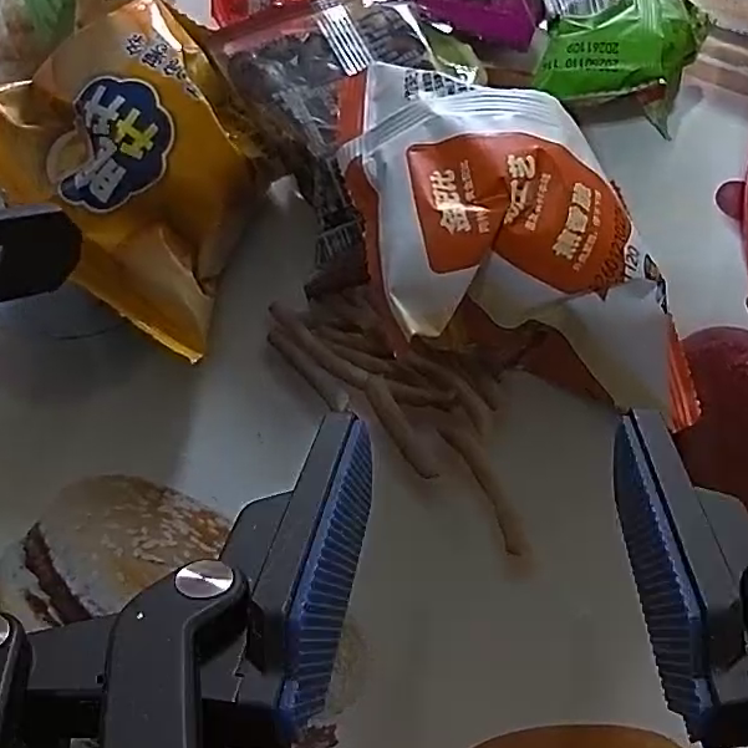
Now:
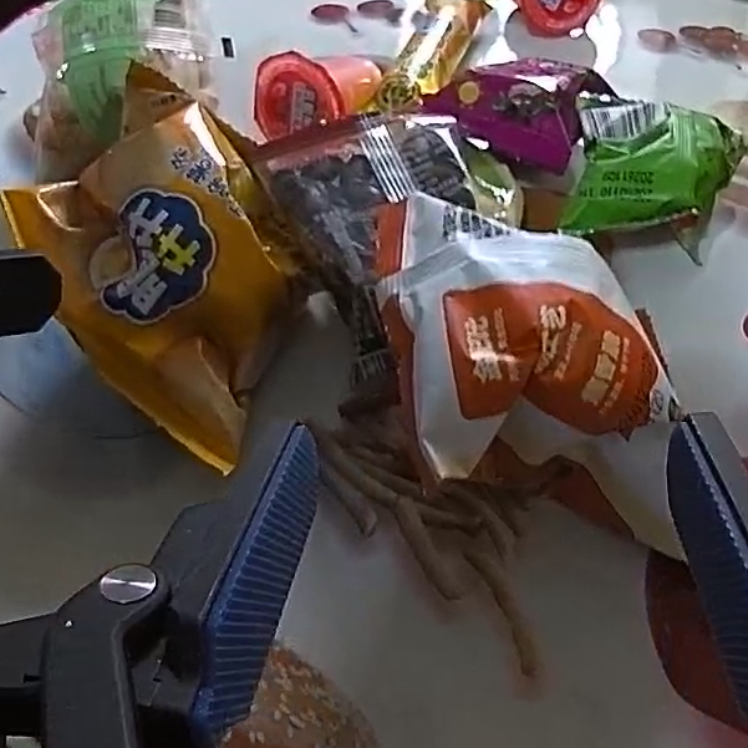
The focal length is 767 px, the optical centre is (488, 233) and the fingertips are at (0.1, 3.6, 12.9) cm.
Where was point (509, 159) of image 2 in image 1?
[472, 39]
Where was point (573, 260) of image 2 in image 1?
[540, 114]
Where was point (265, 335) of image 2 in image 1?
[228, 220]
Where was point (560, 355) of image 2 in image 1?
[531, 206]
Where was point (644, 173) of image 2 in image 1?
[608, 44]
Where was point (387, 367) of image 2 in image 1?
[352, 239]
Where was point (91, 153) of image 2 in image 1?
[45, 53]
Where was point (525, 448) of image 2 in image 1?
[497, 310]
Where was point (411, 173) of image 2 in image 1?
[369, 47]
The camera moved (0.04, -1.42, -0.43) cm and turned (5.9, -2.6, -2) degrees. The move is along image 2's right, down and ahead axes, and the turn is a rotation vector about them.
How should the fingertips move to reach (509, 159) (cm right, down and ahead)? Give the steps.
In image 1: (472, 39)
Lens distortion: too large to triangulate
Depth ≈ 27.4 cm
Right of the camera = (x − centre x) × depth ÷ focal length = (509 − 488) × 27.4 ÷ 767 = 0.8 cm
Down from the camera = (y − centre y) × depth ÷ focal length = (159 − 233) × 27.4 ÷ 767 = -2.6 cm
Offset = (right, down, depth) − fingertips = (0.8, -2.6, 27.4) − (0.1, 3.6, 12.9) = (0.7, -6.2, 14.5) cm
Between the fingers? no
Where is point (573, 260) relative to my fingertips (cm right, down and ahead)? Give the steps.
In image 1: (540, 114)
Lens distortion: small
With the camera's turn undone = (540, 114) rotated by (-5.9, 2.6, 2) degrees = (577, 196)
Parallax in y = 196 − 260 = -64 px
Pixels from centre = 196 − 233 = -37 px
Depth = (focal length × move down − pixels from centre × move ahead) ÷ parallax = (767 × (-1.42) − (-37) × (-0.43)) ÷ (-64) = (-1089.14 − 15.91) ÷ (-64) = -1105.05 ÷ (-64) = 17.3 cm
Right of the camera = (x − centre x) × depth ÷ focal length = (573 − 488) × 17.3 ÷ 767 = 1.9 cm
Down from the camera = (y − centre y) × depth ÷ focal length = (260 − 233) × 17.3 ÷ 767 = 0.6 cm
Offset = (right, down, depth) − fingertips = (1.9, 0.6, 17.3) − (0.1, 3.6, 12.9) = (1.8, -3.0, 4.4) cm
Between the fingers? no
